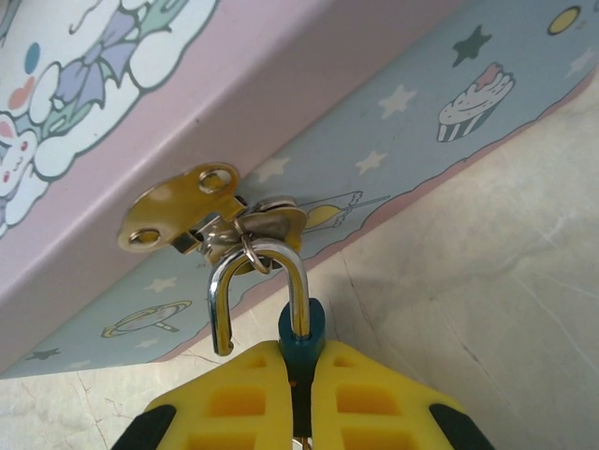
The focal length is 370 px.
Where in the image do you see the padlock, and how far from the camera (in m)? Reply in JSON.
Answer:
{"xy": [301, 337], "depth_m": 0.081}

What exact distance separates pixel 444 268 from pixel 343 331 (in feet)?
0.107

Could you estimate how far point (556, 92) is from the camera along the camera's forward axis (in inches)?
3.26

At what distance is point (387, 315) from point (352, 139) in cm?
5.4

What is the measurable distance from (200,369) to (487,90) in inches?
4.63

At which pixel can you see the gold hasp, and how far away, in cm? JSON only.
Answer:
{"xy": [187, 211], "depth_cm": 6.1}

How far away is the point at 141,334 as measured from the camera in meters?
0.101

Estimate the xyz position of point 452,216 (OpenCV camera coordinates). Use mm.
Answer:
(42, -3, 97)

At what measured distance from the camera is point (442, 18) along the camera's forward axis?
0.166 ft

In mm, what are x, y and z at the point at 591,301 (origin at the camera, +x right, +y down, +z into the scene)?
(64, 16, 79)

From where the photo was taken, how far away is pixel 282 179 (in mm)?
67

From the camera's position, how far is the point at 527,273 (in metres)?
0.086

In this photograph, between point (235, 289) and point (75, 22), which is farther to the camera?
point (235, 289)

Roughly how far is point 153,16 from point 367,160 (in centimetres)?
4.5

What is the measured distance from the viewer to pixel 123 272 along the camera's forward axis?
6.8 centimetres

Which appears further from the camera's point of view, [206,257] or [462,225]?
[462,225]

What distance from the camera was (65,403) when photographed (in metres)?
0.160

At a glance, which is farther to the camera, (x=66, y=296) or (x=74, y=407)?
(x=74, y=407)

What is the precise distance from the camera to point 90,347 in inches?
3.68
